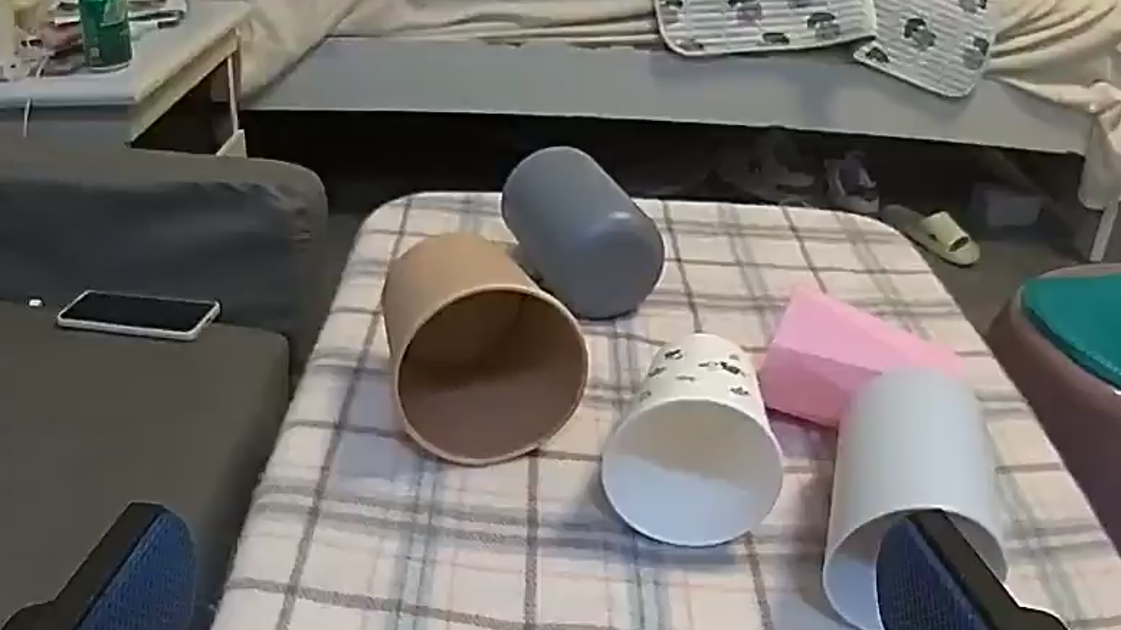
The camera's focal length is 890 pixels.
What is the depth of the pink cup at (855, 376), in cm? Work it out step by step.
Actual size ≈ 5.9 cm
Opposite edges: (831, 430), (881, 318)
Apparent size = sqrt((881 - 831)^2 + (430 - 318)^2) = 123 px
Depth = focal length * actual size / apparent size = 890 * 5.9 / 123 = 42.7 cm
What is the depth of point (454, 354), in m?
0.456
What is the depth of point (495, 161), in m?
1.755
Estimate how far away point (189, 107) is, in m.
1.338
